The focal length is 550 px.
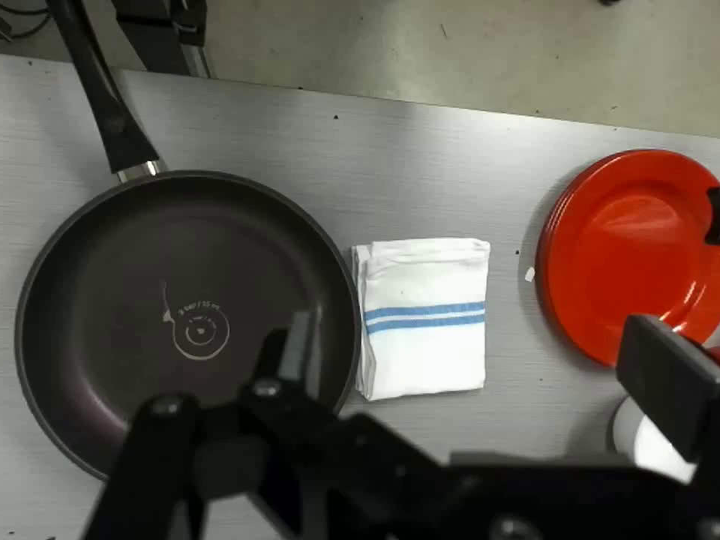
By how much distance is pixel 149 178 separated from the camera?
495mm

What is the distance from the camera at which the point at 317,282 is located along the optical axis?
55.9 centimetres

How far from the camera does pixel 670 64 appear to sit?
1607mm

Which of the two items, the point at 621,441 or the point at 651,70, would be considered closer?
the point at 621,441

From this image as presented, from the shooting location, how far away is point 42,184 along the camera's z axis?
0.528m

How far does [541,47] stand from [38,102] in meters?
1.369

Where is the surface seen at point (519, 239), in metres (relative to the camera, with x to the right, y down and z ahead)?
(0.179, -0.034, 0.618)

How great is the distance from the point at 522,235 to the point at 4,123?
534 millimetres

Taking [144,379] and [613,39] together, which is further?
[613,39]

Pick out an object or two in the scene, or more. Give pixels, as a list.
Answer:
- white bowl (651, 442)

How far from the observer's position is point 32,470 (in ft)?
1.790

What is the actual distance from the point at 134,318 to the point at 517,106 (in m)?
1.282

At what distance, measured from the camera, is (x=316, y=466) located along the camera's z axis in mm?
94

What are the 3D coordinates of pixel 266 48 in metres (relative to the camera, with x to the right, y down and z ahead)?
(-0.234, -0.556, 1.384)

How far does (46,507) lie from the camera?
55.1 centimetres

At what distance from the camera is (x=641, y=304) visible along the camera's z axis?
0.636 m

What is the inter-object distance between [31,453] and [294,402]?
55.6cm

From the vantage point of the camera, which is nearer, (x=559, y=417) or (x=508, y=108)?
(x=559, y=417)
